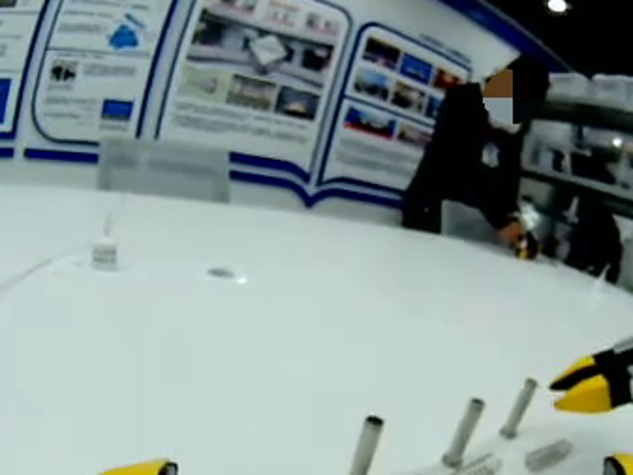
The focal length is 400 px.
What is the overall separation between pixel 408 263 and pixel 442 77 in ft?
7.403

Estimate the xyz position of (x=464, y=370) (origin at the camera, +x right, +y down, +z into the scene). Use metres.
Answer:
(0.166, 0.151, 0.410)

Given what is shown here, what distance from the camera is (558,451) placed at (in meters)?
0.267

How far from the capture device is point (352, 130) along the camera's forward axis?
8.195ft

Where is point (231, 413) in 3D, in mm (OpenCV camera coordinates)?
(-68, 130, 274)

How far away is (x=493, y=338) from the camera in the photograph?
0.525 metres

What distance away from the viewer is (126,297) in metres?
0.421

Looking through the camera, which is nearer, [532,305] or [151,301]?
[151,301]

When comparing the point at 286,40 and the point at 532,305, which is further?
the point at 286,40

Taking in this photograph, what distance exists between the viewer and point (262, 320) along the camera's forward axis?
1.466ft

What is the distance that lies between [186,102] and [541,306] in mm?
1991

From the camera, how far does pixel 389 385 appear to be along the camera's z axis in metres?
0.357

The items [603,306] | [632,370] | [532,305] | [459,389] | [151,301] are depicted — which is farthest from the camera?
[603,306]

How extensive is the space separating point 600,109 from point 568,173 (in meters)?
0.573

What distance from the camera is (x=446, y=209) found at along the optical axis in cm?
153.4

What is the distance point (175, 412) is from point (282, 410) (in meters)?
0.085

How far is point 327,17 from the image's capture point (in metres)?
2.196

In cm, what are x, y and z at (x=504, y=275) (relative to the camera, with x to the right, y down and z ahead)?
(52.2, 9.9, 101.9)

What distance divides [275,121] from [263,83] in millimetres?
238

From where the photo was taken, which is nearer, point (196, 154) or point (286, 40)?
point (196, 154)

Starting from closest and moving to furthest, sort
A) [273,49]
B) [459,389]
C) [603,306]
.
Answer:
[459,389], [603,306], [273,49]

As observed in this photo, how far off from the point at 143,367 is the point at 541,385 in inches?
17.12

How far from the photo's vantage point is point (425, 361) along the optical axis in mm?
421
